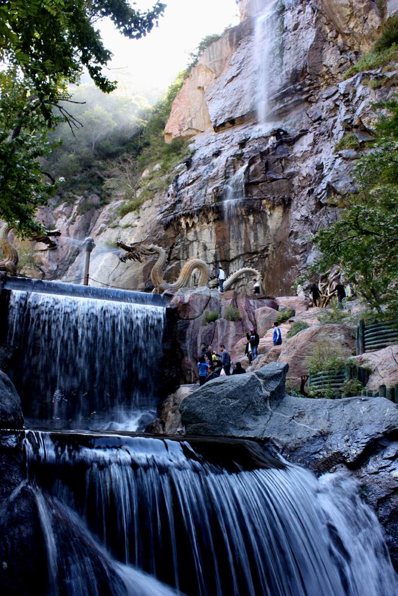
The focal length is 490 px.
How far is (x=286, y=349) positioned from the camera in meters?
13.3

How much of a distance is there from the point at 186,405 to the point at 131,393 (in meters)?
7.72

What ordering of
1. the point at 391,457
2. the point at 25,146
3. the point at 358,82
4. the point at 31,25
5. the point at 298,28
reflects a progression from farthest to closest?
the point at 298,28 → the point at 358,82 → the point at 25,146 → the point at 31,25 → the point at 391,457

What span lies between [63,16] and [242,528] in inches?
336

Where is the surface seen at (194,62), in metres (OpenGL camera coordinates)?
(-0.35, 20.04, -41.94)

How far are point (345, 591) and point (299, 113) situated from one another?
94.4 ft

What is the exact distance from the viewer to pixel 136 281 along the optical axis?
31531 millimetres

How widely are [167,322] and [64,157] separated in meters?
32.0

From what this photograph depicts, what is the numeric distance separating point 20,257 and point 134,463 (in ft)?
105

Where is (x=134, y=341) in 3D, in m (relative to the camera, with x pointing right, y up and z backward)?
(-2.25, -1.51, -17.19)

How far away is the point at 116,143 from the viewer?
47.0 metres

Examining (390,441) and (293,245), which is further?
(293,245)

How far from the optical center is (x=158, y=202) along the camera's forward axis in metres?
35.1

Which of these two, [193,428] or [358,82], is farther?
[358,82]

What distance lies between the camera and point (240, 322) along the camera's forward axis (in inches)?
750

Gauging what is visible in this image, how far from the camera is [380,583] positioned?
624cm

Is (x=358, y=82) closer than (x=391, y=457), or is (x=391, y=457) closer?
(x=391, y=457)

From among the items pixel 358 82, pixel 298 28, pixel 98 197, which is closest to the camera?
pixel 358 82

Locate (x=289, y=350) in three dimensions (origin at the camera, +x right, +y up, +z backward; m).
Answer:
(2.41, -1.40, -13.05)

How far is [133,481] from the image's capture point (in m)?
5.46

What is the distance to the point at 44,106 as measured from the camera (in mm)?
9719

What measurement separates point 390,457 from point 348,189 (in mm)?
18779

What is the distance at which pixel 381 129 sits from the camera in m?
11.3
